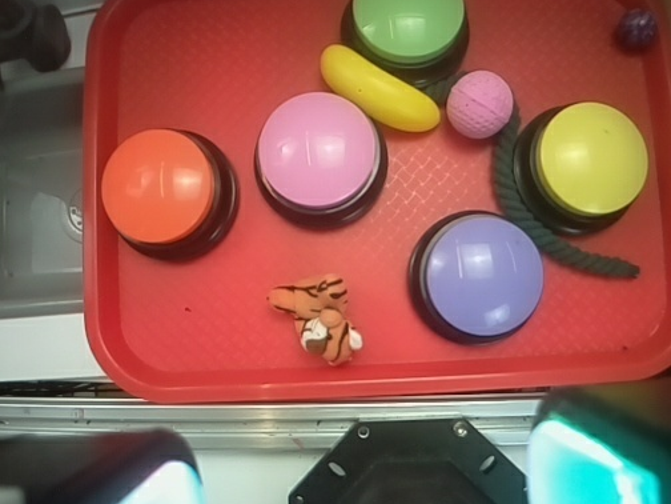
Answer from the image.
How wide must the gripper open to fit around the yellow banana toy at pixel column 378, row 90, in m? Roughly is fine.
roughly 0.03m
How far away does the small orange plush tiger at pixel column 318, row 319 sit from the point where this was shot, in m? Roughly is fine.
roughly 0.26m
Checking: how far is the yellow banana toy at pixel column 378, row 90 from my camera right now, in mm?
roughly 273mm
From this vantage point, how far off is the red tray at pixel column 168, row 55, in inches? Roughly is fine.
roughly 12in
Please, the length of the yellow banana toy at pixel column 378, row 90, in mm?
roughly 85mm
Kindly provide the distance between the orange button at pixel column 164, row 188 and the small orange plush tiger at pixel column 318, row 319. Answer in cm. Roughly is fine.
roughly 12cm
